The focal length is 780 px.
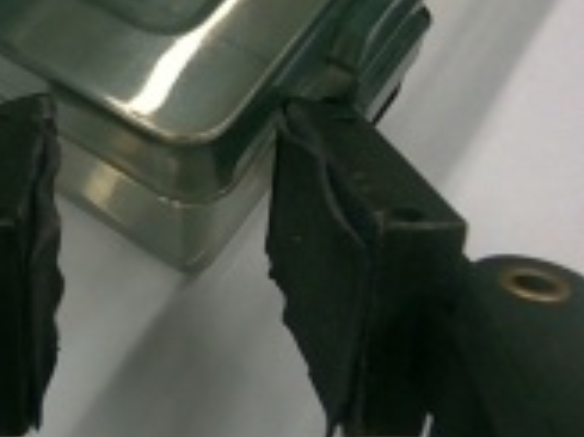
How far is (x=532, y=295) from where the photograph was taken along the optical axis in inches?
3.06

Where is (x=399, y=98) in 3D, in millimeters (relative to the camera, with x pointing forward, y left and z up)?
(156, -19, 23)

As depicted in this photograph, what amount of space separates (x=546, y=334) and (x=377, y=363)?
0.017m

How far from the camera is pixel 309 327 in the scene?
0.093m

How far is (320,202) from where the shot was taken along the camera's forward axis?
3.45 inches

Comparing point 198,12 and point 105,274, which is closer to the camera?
point 198,12

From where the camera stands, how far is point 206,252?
0.124 m

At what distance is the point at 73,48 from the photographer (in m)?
0.091

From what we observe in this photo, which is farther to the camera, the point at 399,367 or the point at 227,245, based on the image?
the point at 227,245

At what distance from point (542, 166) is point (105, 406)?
0.088m

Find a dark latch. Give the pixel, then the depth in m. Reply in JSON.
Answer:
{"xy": [385, 34], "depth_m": 0.105}

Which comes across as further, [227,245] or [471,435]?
[227,245]

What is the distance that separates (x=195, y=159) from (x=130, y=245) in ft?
0.167

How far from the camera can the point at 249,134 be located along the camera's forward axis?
0.093m

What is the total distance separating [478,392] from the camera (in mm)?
74

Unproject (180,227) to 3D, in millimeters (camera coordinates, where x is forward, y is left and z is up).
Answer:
(106, 15, -1)

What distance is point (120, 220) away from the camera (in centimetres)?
12.7

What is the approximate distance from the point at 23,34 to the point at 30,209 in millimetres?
28
